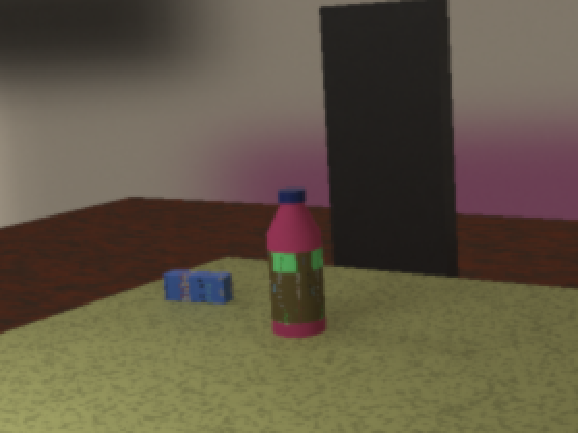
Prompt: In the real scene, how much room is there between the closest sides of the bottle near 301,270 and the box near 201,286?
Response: About 5.0 inches

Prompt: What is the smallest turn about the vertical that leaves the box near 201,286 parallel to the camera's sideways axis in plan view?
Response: About 25 deg

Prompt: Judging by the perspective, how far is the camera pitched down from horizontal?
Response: About 10 deg

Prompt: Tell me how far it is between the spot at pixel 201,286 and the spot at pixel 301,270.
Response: About 8.4 inches

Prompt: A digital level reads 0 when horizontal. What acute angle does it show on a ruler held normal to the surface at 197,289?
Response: About 0 deg

